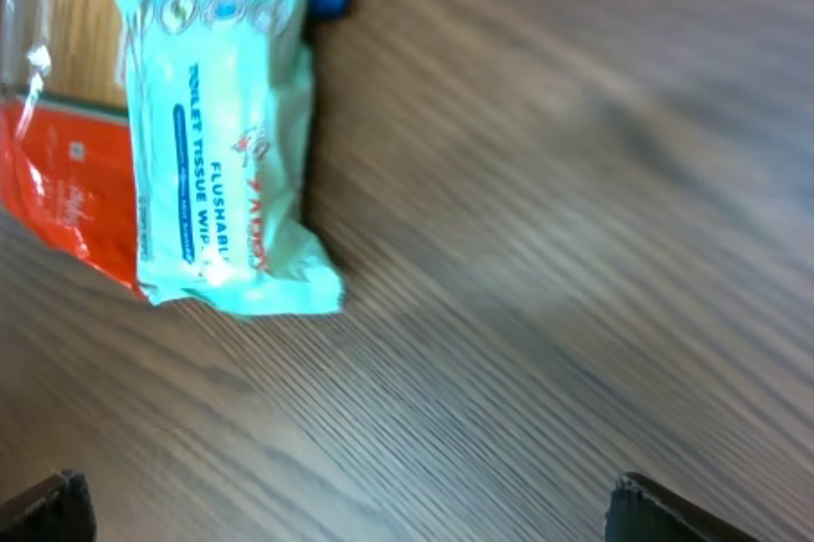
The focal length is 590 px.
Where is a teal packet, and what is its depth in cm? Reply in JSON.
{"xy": [220, 81], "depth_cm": 17.0}
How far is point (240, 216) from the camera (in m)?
0.181
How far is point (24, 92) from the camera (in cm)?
19.6
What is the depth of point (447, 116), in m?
0.190
